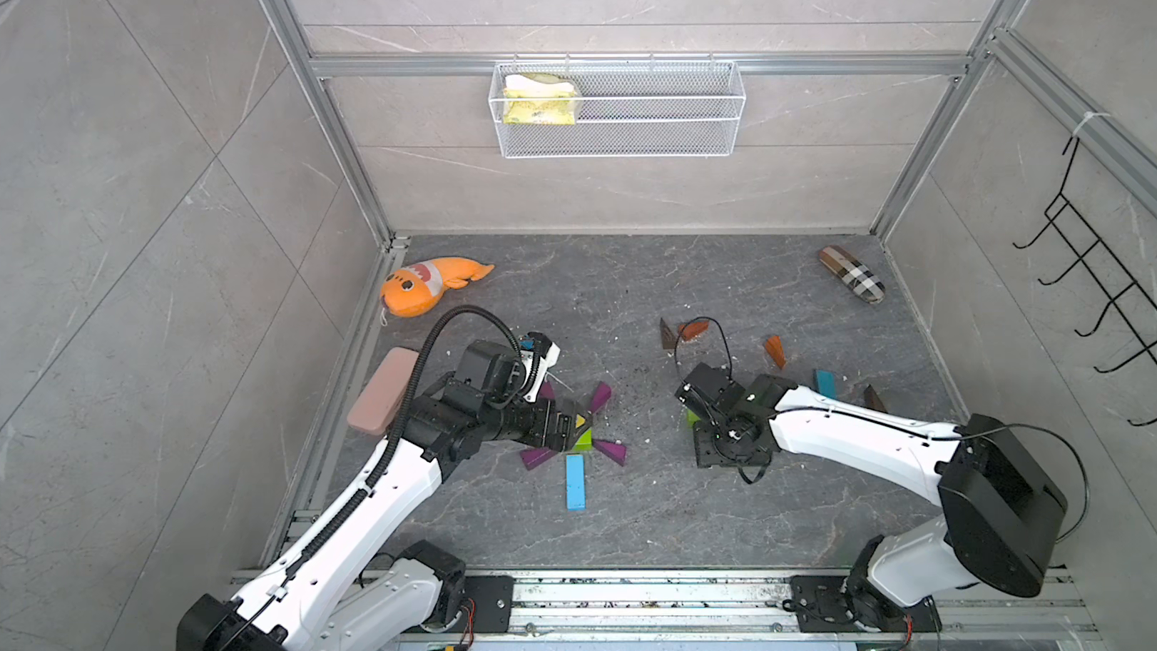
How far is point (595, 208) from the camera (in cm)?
122.2
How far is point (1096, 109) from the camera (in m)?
0.716
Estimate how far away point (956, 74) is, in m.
0.953
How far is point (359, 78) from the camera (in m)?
0.970
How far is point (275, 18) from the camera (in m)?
0.857
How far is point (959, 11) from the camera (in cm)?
88.7
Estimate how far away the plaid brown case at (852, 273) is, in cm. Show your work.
Edges: (822, 248), (883, 298)
Physical span ≈ 16.3 cm
Apparent span = √((883 - 822)² + (298 - 248)²) = 79 px
Focal length ≈ 520 px
Distance from the camera = focal length × physical span / apparent span = 520 × 16.3 / 79 = 107.3 cm
